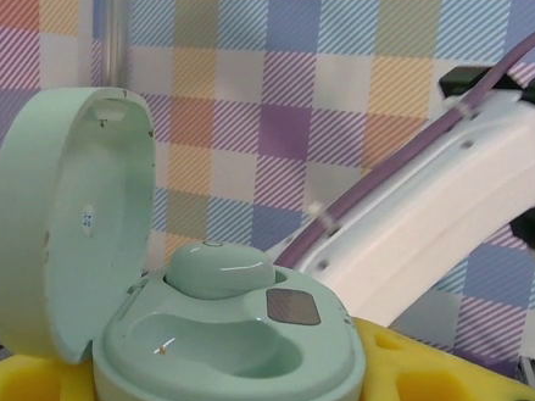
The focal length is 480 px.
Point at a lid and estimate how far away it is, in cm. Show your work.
Location: (70, 230)
Edge pixels: (52, 358), (82, 88)
Span in the image = sqrt((82 - 52)**2 + (358 - 88)**2) = 272 px
Actual span ~ 3.8 cm
Depth = focal length * actual span / span in the image = 480 * 3.8 / 272 = 6.7 cm
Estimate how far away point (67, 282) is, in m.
0.07
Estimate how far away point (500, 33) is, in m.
0.66
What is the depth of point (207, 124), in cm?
86.7
